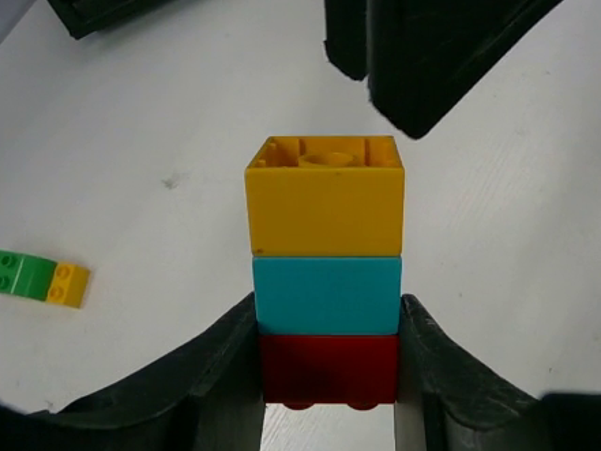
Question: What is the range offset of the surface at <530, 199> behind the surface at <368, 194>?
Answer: Close to 10.1 in.

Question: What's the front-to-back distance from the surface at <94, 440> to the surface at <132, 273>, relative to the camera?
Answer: Approximately 14.9 in.

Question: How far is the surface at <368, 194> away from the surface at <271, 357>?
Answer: Close to 1.7 in.

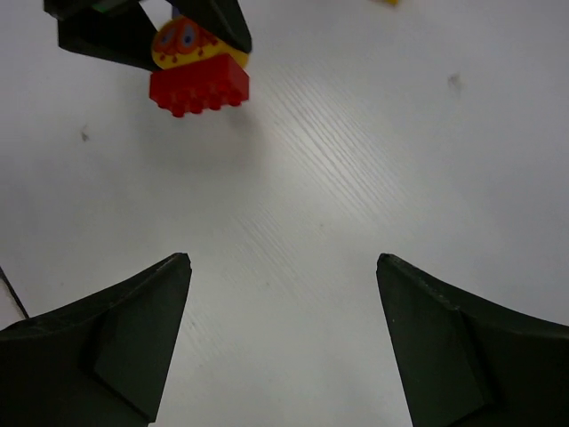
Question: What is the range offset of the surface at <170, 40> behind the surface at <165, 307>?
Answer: Close to 4.6 in.

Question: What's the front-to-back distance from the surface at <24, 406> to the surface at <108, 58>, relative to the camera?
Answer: Approximately 6.7 in.

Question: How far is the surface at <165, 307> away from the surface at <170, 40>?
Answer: Close to 7.7 in.

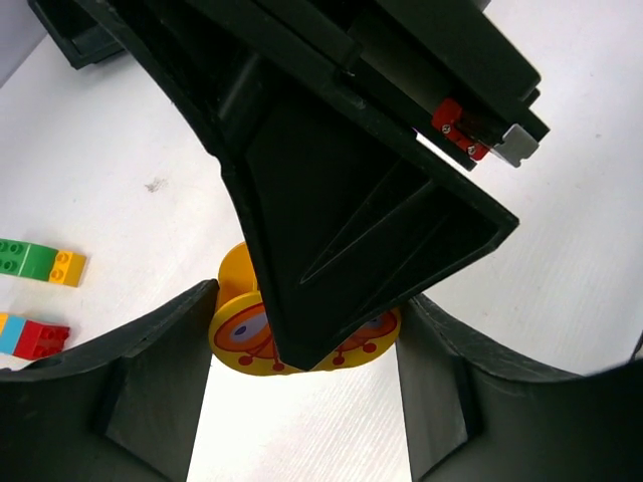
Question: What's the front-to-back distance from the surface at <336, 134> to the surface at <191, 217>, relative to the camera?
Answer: Approximately 12.0 in.

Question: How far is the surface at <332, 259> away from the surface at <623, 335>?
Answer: Close to 12.7 in.

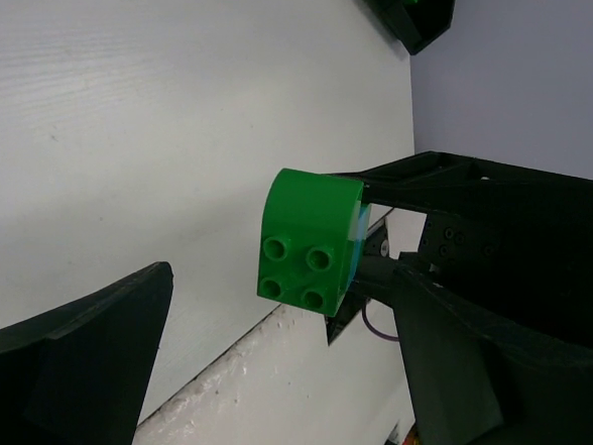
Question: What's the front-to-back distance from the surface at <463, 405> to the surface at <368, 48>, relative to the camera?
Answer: Approximately 19.2 in.

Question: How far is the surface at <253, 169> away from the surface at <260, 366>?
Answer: Close to 9.4 in.

